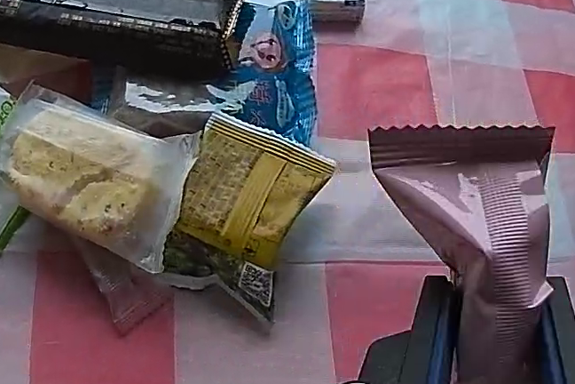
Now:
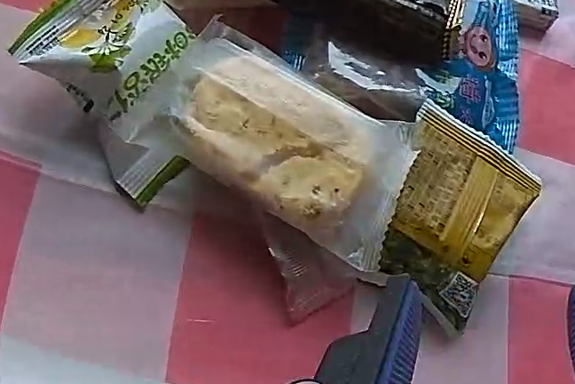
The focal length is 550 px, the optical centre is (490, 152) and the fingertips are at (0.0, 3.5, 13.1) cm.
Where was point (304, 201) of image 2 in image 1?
[98, 220]
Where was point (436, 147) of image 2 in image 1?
[220, 151]
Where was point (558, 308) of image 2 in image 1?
[390, 288]
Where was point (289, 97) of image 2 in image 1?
[84, 134]
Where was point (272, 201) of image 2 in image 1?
[76, 225]
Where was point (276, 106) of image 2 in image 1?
[73, 144]
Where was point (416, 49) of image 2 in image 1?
[199, 67]
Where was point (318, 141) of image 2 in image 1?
[107, 166]
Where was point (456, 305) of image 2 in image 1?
[255, 295]
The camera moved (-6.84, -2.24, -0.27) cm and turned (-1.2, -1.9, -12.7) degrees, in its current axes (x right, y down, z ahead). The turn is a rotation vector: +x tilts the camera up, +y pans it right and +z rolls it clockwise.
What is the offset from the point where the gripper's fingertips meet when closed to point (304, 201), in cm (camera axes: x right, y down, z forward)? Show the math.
Same point in image 1: (98, 220)
Lens distortion: too large to triangulate
Estimated depth ≈ 14.9 cm
Right of the camera ≈ -5.3 cm
Down from the camera ≈ 1.4 cm
From the fingertips = (right, down, depth) − fingertips = (-5.3, 1.4, 14.9) − (0.0, 3.5, 13.1) = (-5.3, -2.1, 1.8) cm
Between the fingers? no
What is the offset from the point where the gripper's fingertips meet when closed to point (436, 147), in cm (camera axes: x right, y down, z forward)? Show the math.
Same point in image 1: (220, 151)
Lens distortion: too large to triangulate
Estimated depth ≈ 18.2 cm
Right of the camera = (x − centre x) × depth ÷ focal length = (436 − 490) × 18.2 ÷ 550 = -1.8 cm
Down from the camera = (y − centre y) × depth ÷ focal length = (147 − 152) × 18.2 ÷ 550 = -0.2 cm
From the fingertips = (right, down, depth) − fingertips = (-1.8, -0.2, 18.2) − (0.0, 3.5, 13.1) = (-1.8, -3.7, 5.1) cm
Between the fingers? no
